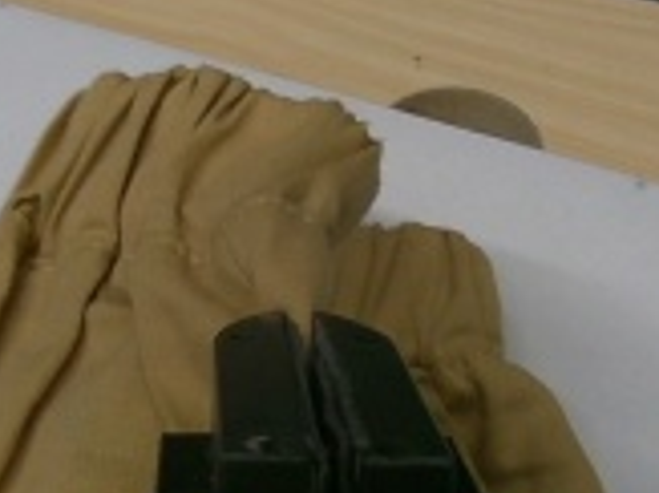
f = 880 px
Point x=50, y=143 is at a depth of 217 mm.
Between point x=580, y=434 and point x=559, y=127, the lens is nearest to point x=580, y=434.
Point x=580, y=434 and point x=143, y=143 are 119 mm apart.
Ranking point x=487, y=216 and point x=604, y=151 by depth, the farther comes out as point x=604, y=151.
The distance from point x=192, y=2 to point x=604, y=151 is 147 mm.
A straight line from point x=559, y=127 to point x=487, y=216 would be 63 mm long.
